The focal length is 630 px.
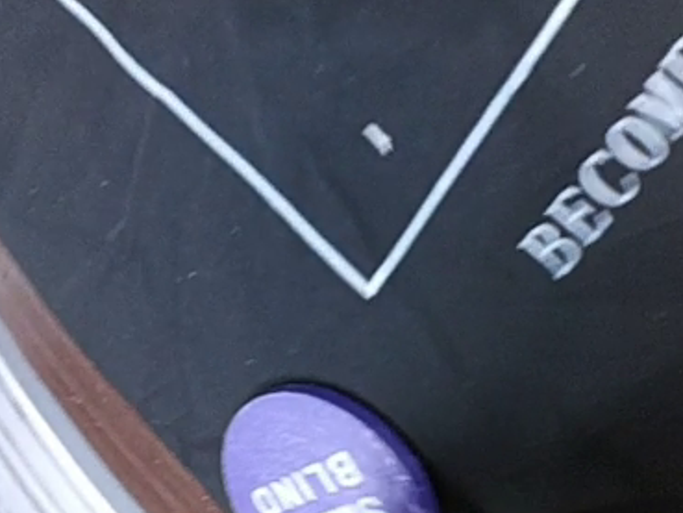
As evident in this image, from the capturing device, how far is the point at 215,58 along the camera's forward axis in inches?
3.94

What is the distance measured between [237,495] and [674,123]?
0.106m

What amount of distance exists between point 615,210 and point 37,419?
0.669 ft

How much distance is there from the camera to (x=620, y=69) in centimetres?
6.5

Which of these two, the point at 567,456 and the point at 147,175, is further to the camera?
the point at 147,175

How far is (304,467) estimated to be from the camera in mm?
110

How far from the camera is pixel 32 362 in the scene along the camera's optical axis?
190 mm

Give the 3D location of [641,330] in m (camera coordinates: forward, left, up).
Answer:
(0.071, -0.037, -0.010)

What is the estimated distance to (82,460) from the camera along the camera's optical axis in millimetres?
189

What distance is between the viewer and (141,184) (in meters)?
0.118

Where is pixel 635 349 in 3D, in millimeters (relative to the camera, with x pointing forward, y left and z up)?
(72, -37, -12)

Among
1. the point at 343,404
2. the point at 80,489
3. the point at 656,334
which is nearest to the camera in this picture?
the point at 656,334

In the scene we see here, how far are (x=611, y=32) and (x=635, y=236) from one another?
25 mm

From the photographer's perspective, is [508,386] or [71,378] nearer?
[508,386]

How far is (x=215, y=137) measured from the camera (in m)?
0.105

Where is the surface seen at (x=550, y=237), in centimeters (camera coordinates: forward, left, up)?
(7.6, -2.6, 0.2)

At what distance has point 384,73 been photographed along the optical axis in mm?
83

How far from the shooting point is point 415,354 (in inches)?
3.65

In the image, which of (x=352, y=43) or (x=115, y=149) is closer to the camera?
(x=352, y=43)

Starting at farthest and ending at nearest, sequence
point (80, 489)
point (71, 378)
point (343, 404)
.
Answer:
point (80, 489)
point (71, 378)
point (343, 404)

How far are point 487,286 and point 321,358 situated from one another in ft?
0.112

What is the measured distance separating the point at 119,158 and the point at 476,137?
7.5 cm
